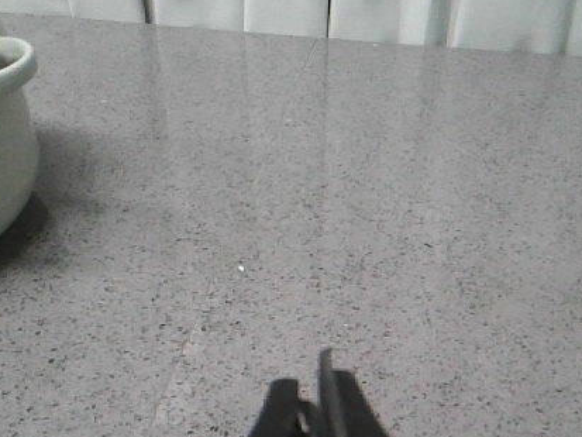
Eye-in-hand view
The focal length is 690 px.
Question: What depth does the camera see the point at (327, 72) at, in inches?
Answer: About 26.0 in.

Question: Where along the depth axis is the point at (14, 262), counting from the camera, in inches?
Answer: About 16.1 in.

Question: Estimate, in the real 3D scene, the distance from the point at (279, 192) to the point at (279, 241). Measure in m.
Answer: They're about 0.057 m apart.

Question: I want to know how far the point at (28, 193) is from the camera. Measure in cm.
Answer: About 42.4 cm.

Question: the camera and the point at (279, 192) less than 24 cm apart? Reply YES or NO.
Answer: NO

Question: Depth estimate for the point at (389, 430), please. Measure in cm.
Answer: It's about 31.2 cm away.

